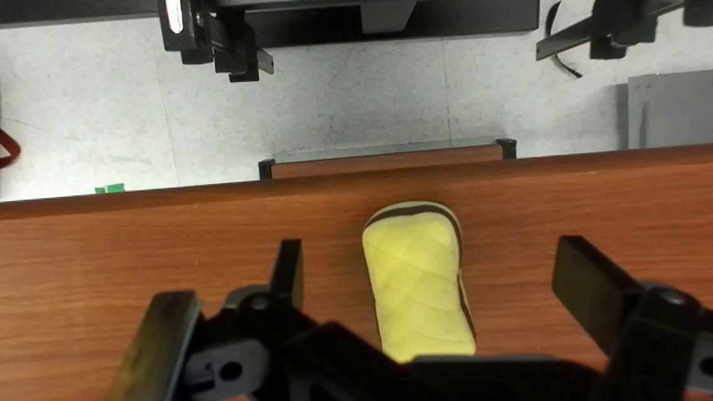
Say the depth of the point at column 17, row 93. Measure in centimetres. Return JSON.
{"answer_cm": 101}
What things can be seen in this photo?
A yellow quilted soft item, a wooden surface, black gripper parts and a pale floor
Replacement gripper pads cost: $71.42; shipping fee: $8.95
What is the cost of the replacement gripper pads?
$71.42
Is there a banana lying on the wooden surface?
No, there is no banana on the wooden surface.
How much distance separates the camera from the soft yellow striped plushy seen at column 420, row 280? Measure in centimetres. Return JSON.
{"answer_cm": 24}
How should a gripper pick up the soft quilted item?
Grip it gently across its sides
